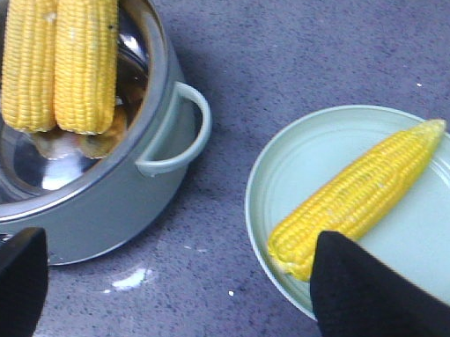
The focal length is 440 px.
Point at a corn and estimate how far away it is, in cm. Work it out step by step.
Pixel: (349, 205)
Opposite edges: (277, 263), (445, 127)
Apparent span = sqrt((445 - 277)**2 + (263 - 127)**2) = 216 px
Real span ~ 17.9 cm
Distance from the camera = focal length * real span / apparent span = 440 * 17.9 / 216 = 36.5 cm
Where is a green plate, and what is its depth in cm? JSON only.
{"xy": [419, 240], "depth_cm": 35.9}
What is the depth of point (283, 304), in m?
0.362
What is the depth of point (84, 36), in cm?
34.3
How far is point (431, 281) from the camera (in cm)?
34.3
